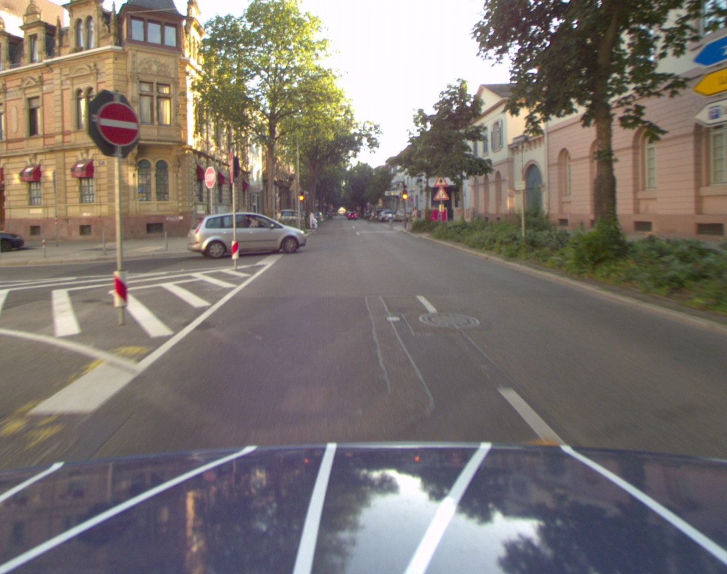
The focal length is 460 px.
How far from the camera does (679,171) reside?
1571 cm

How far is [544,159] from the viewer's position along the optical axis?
26.4 m

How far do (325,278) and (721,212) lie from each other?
12.7 m

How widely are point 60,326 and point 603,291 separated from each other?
9475 mm

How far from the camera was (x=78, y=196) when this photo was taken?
76.5 ft

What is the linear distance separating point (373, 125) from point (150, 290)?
110 feet

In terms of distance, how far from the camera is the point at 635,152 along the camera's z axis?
1787 centimetres

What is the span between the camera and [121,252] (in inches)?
703

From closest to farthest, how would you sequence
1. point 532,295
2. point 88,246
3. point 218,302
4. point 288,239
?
point 218,302 → point 532,295 → point 288,239 → point 88,246

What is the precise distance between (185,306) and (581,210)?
65.3 ft

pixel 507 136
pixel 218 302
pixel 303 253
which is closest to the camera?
pixel 218 302

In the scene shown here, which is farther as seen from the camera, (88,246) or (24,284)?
(88,246)

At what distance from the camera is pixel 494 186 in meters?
33.9

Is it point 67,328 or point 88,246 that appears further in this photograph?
point 88,246

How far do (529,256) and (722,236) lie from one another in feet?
20.7

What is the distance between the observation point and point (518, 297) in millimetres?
8925

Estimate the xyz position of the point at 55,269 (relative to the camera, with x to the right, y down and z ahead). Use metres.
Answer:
(-10.26, -0.56, 14.49)

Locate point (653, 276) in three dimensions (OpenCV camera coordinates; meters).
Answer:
(5.46, -0.26, 9.18)

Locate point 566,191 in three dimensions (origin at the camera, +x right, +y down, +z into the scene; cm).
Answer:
(1043, -505, 2403)

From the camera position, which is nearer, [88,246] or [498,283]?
[498,283]

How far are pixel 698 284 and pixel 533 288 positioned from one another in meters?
2.72

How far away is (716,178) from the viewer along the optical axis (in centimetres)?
1490

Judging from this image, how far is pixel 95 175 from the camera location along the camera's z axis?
2260cm
